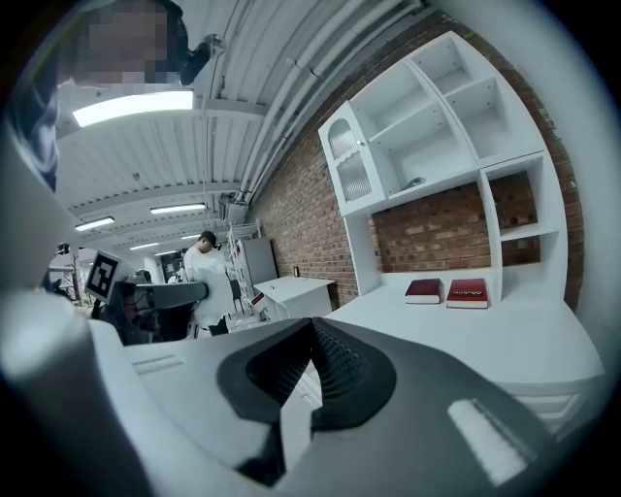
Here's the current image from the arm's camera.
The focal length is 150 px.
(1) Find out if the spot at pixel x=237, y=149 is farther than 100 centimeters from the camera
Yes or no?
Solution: Yes
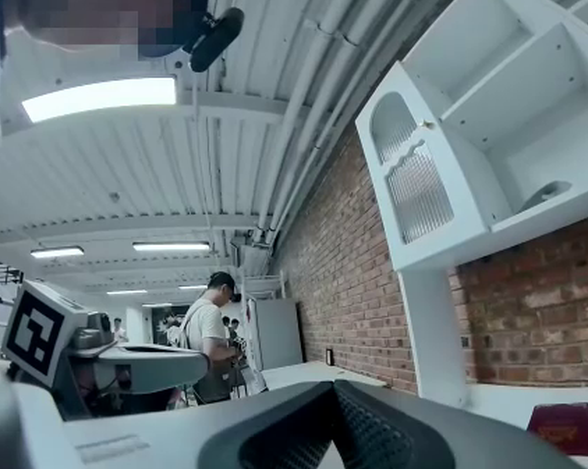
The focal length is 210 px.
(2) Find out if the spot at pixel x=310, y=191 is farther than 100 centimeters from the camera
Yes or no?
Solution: Yes
